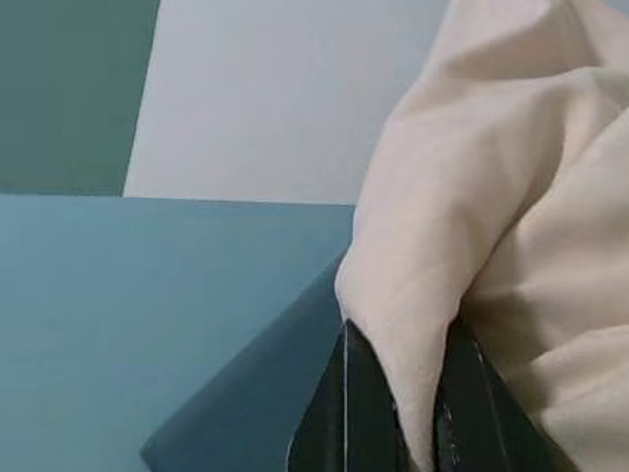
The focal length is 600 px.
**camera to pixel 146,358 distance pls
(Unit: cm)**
The depth of pixel 146,358 is 90.6 cm.

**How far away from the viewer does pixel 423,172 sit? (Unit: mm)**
Pixel 423,172 is at a depth of 120 mm.

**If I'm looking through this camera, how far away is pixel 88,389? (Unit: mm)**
The distance between the lens and pixel 88,389 is 883 mm.

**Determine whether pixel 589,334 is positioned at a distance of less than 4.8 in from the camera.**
Yep.

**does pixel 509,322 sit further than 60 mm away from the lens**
Yep.

